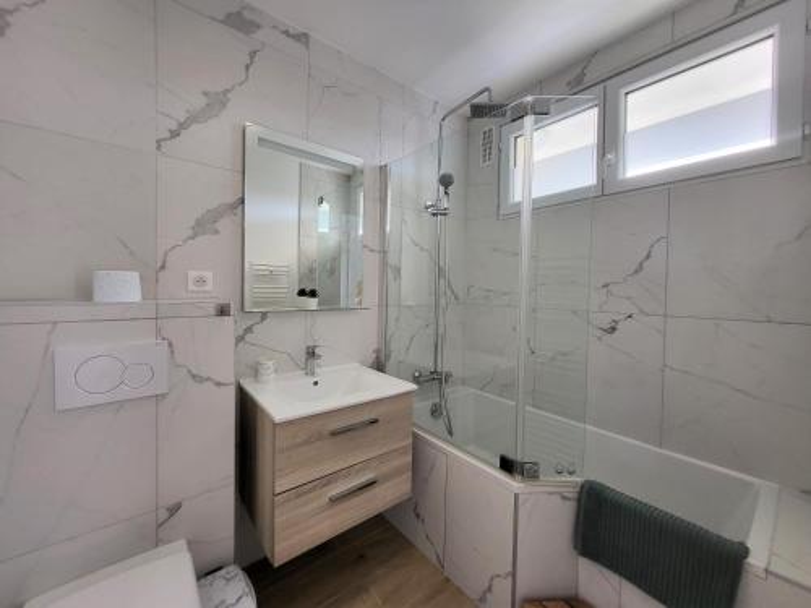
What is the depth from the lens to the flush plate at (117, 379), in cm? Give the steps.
Edge pixels: (53, 379), (169, 370)
True size parallel to the image plane ≈ 32.3 cm
Size in pixels = √((169 - 53)² + (379 - 370)²) = 116 px
Focal length ≈ 340 px
Distance = focal length × true size / size in pixels = 340 × 32.3 / 116 = 94.7 cm
